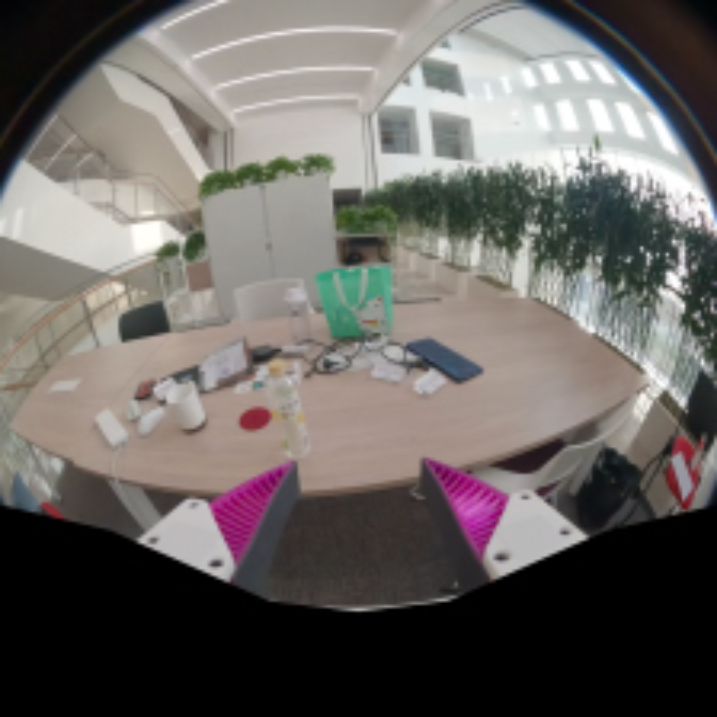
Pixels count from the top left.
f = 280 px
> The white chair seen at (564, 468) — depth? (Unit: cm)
38.9 cm
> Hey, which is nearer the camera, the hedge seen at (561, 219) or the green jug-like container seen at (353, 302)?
The green jug-like container
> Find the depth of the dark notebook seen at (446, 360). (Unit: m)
0.865 m
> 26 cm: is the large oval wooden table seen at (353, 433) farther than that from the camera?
Yes
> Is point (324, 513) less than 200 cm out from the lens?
Yes
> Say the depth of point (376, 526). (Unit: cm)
119.2 cm
